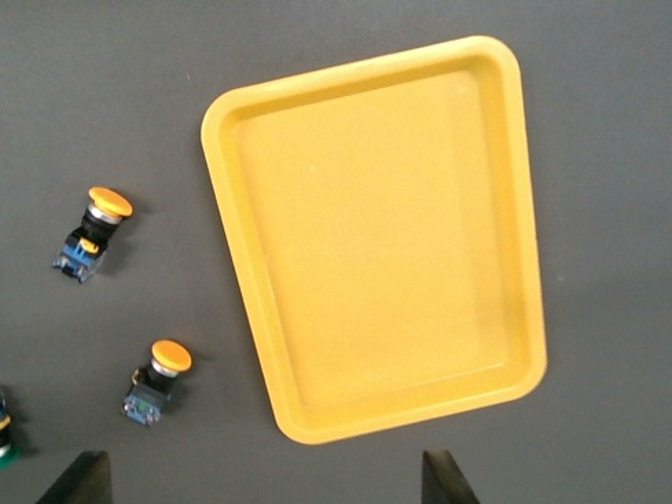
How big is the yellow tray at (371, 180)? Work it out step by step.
Real span ≈ 33.3 cm
Edges: (351, 63), (431, 418)
Apparent span = √((431 - 351)² + (418 - 63)²) = 364 px
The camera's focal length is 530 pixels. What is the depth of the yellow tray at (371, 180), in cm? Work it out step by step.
Distance = focal length × real span / apparent span = 530 × 33.3 / 364 = 48.5 cm
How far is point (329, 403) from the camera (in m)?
0.54
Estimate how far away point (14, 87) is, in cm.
44.5
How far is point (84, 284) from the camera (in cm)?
49.7
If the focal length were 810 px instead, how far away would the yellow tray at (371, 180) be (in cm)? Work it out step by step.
Distance = focal length × real span / apparent span = 810 × 33.3 / 364 = 74.1 cm
